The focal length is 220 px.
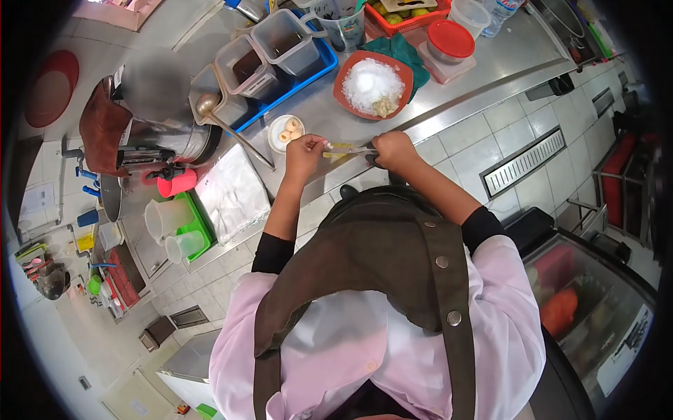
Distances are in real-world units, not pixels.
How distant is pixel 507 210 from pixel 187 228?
1804mm

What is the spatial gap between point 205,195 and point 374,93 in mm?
581

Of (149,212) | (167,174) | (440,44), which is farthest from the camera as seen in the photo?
(149,212)

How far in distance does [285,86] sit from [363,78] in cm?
21.6

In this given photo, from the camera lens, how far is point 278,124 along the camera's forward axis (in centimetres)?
52.9

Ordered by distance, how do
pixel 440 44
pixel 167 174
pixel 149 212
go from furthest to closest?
pixel 149 212 → pixel 167 174 → pixel 440 44

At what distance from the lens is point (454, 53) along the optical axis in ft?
1.053

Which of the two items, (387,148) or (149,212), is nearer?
(387,148)

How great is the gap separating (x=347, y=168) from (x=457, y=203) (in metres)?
0.273

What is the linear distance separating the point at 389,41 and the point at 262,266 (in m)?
0.617

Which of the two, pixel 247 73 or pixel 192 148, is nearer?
pixel 247 73

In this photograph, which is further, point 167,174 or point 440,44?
point 167,174

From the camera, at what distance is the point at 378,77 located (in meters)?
0.407

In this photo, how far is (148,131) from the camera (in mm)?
389

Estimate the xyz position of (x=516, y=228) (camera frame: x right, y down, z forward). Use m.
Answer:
(1.421, 0.135, 1.296)

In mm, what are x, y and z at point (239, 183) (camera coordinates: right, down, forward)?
(-291, -84, 584)

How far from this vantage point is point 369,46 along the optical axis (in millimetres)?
443

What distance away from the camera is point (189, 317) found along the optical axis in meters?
2.062

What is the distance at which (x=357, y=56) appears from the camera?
418 millimetres

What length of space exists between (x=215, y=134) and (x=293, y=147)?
1.177 ft

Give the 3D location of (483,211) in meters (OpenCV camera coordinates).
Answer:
(0.259, 0.000, 0.323)

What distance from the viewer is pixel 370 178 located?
1.347 meters

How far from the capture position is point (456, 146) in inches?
46.79
